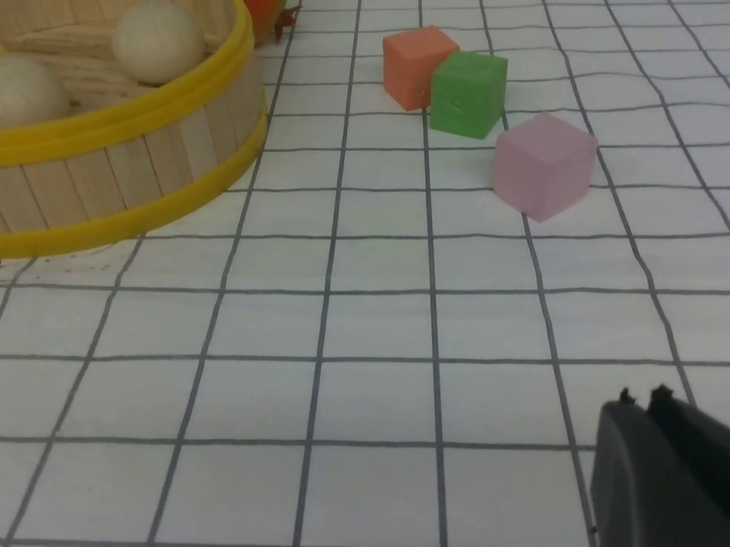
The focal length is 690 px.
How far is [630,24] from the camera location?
1.613 feet

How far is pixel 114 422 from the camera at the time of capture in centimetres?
26.4

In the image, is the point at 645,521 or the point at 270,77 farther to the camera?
the point at 270,77

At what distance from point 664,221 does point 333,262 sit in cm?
16.0

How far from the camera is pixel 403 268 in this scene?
1.046 feet

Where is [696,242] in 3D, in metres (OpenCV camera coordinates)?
(0.154, -0.014, 0.320)

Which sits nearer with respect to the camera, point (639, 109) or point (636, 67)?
point (639, 109)

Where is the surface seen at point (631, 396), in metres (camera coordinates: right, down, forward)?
(0.100, 0.046, 0.257)

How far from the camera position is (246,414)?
0.864ft

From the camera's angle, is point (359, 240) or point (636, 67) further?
point (636, 67)

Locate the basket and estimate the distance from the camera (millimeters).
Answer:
(97,183), 323 millimeters

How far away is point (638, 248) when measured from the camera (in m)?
0.320

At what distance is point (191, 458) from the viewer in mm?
250

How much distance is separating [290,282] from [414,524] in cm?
12.9

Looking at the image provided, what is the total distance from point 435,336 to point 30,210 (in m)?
0.195

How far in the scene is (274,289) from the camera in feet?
1.029

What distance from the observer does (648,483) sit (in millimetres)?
86

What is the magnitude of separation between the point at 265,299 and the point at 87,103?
177mm
